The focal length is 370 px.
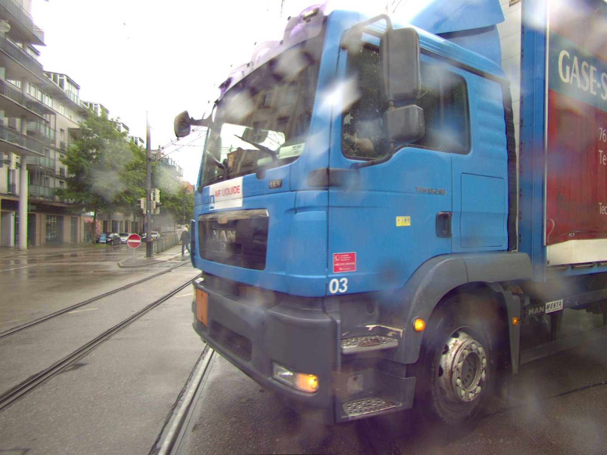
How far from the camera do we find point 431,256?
8.72 feet

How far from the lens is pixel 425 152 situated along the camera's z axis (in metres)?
2.68

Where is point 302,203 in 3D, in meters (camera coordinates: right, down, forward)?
(-0.01, -0.14, 2.24)

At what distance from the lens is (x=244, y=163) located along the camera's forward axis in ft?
9.35

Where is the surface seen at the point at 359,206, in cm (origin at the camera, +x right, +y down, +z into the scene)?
(34, -12, 231)

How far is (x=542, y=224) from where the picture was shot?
3.27 m

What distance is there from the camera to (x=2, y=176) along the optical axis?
1207 inches

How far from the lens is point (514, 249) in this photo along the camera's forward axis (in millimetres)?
3009

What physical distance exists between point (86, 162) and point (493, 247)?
40.9m

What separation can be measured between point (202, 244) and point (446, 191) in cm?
221

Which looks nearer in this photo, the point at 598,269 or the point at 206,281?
the point at 206,281

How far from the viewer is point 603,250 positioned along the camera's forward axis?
4007mm

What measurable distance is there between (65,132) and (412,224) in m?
48.7

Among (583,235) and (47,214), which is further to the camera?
(47,214)

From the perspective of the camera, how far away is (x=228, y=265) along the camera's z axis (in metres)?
3.00

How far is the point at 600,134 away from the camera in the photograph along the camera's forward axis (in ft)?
12.6

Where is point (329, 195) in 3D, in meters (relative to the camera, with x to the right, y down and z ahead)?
(0.15, -0.18, 2.20)

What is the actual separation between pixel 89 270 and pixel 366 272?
51.4ft

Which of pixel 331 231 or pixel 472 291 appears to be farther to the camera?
pixel 472 291

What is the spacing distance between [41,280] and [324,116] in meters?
11.8

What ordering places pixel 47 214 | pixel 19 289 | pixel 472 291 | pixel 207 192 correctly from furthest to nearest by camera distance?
pixel 47 214
pixel 19 289
pixel 207 192
pixel 472 291

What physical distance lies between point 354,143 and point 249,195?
0.86 m

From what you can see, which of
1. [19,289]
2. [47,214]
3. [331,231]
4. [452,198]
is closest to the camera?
[331,231]
